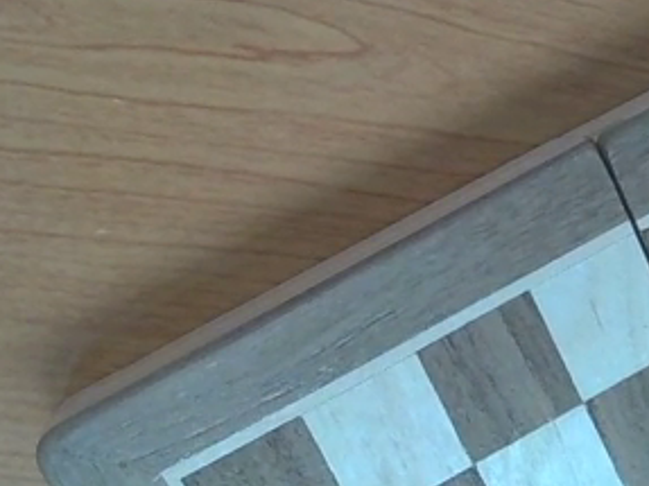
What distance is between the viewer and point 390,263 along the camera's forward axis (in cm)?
19.7

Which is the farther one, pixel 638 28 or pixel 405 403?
pixel 638 28

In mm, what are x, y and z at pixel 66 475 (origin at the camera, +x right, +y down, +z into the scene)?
(-56, 50, 194)

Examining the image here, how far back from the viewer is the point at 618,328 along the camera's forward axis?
204 mm

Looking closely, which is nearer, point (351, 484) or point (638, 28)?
point (351, 484)

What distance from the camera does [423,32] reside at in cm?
21.7

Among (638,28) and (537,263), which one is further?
(638,28)

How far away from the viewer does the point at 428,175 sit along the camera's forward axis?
0.221 m

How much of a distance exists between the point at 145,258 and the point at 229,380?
0.131 ft

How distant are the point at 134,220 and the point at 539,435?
0.108 metres

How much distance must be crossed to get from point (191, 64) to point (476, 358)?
9.6 centimetres

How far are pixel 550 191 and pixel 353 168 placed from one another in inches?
1.92

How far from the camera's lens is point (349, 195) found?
21.9 cm

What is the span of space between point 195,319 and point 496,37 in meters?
0.102

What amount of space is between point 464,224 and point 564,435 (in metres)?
0.056

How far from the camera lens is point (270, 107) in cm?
21.5

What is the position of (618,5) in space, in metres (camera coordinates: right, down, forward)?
(0.075, -0.061, 0.222)

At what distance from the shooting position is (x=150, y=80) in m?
0.211

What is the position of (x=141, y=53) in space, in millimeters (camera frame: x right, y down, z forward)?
(-43, -45, 210)

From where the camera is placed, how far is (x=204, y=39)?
0.211 metres

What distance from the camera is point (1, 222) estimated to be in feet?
0.691
